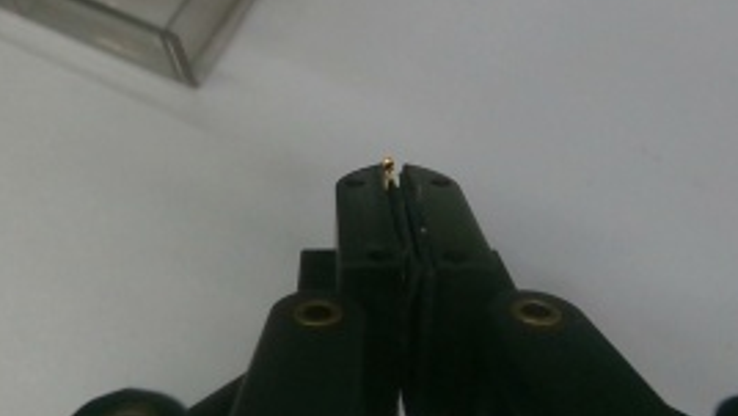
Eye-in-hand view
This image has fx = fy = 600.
Comparing how far the point at (130, 48) and the point at (433, 304) are from the camera, the nearer is the point at (433, 304).
The camera is separated from the point at (397, 67) by 22.7 cm.
In this image, the depth of the point at (491, 287) is roughly 8.0 cm.
The point at (130, 48) and the point at (491, 287) sit about 17.6 cm from each other.
From the point at (194, 331) to the point at (587, 296) it is 12.4 cm.
The point at (194, 331) is at a depth of 18.1 cm.
